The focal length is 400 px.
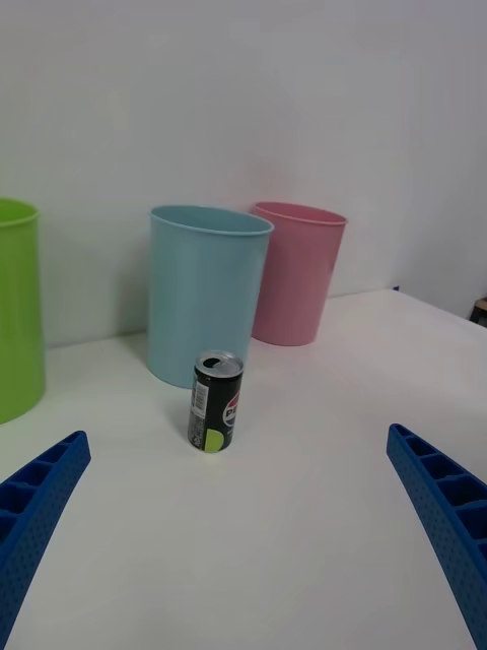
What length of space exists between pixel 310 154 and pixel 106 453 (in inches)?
24.00

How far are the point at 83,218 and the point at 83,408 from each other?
0.258m

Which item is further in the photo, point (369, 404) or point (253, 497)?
point (369, 404)

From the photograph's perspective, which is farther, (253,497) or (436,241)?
(436,241)

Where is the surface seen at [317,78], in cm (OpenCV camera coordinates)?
(12.7, -42.1, 67.1)

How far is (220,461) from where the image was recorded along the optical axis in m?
0.432

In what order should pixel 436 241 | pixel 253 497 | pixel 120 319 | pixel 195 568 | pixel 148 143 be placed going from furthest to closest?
pixel 436 241 → pixel 120 319 → pixel 148 143 → pixel 253 497 → pixel 195 568

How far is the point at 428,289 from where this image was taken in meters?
1.192

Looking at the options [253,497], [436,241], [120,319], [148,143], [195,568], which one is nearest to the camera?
[195,568]

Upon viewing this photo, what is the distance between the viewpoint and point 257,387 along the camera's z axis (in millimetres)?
577

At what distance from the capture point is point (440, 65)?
822 millimetres

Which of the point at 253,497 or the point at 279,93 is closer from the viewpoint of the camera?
the point at 253,497

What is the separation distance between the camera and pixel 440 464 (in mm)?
125

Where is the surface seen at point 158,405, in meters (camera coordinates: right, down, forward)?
(-0.107, 0.101, 0.513)

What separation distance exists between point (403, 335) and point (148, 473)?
60.1cm

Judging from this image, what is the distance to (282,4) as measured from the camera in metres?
0.585

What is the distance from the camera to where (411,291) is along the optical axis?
1139 millimetres

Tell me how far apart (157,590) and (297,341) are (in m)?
0.472

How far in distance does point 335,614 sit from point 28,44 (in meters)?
0.630

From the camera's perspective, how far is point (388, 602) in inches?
12.24

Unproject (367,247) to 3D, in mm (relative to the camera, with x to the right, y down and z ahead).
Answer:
(297, -189, 940)

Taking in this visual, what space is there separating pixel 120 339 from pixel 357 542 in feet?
1.505

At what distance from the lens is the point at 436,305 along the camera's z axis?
1262mm
